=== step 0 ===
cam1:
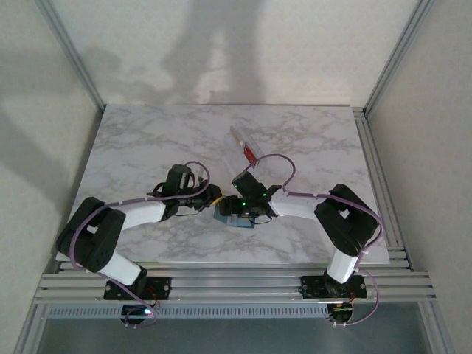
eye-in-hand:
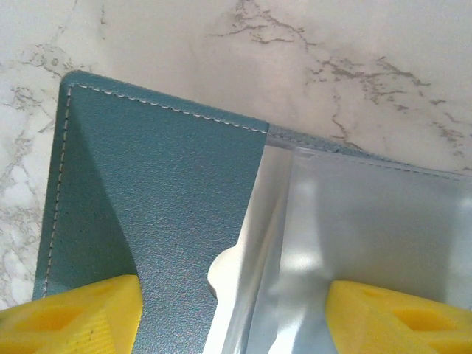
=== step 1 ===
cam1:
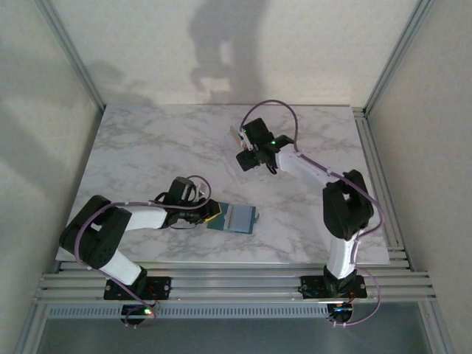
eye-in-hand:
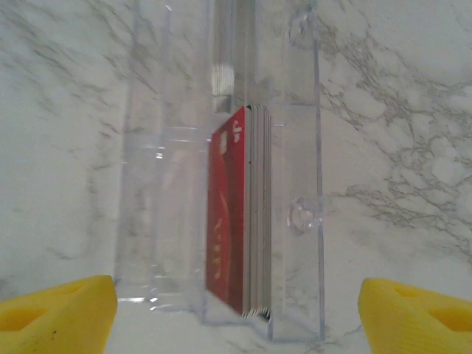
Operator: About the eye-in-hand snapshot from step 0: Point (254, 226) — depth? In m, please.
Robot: 0.093 m
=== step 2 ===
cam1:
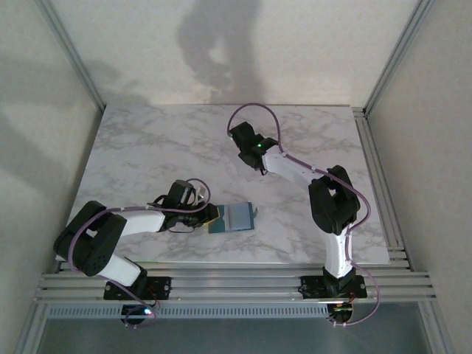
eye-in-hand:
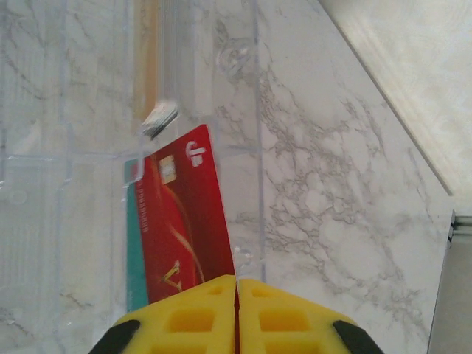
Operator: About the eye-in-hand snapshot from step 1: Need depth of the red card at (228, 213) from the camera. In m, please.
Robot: 0.135 m
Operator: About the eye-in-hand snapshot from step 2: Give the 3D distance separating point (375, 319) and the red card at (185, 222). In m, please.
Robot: 0.332 m
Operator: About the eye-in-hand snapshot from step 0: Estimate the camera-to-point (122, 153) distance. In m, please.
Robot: 0.080 m
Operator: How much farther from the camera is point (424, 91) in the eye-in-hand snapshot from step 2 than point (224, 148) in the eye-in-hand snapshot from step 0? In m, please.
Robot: 0.281 m
